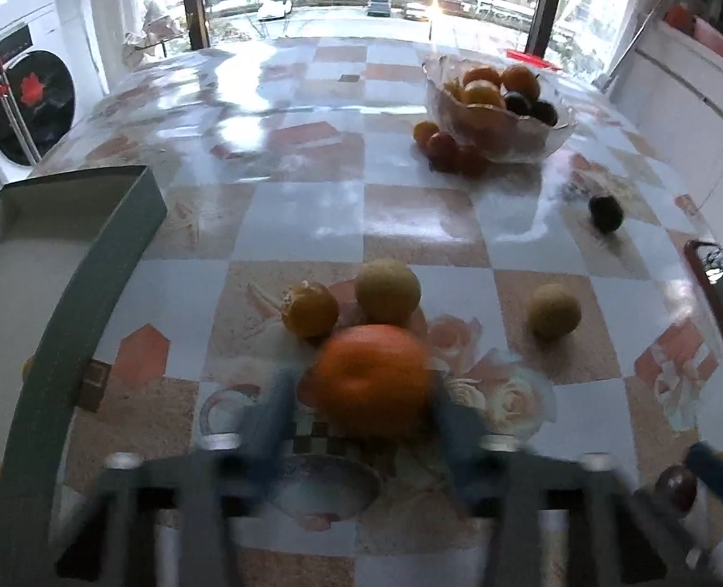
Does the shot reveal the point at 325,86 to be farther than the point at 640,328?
Yes

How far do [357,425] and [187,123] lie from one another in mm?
291

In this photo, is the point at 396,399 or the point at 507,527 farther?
the point at 396,399

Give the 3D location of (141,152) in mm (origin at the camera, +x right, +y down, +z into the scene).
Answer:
(-188, -120, 225)

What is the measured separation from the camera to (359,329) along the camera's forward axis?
4.40 inches

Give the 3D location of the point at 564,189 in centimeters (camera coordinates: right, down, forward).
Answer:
(15.3, -7.8, 21.3)

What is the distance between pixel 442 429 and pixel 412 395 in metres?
0.016

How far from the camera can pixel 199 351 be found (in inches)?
5.26

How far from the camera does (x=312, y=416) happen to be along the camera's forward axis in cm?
12.2

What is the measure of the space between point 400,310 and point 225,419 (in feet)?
0.271

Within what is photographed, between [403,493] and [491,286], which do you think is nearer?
[403,493]

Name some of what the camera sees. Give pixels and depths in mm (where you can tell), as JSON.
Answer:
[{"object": "glass bowl", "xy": [495, 131]}, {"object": "lone dark plum", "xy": [606, 213], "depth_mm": 179}, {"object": "small stemmed orange fruit", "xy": [310, 309], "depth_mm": 127}, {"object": "yellowish round fruit", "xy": [388, 291], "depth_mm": 131}, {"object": "open green box", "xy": [79, 300], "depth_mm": 112}, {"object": "desk", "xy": [302, 223], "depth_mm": 177}]

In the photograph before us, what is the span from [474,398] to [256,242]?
129 mm

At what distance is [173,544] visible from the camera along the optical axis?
87 mm

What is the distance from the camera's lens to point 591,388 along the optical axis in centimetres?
12.8

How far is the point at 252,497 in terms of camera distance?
0.065 m

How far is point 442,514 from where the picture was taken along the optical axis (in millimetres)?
101

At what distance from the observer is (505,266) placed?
16.7 cm
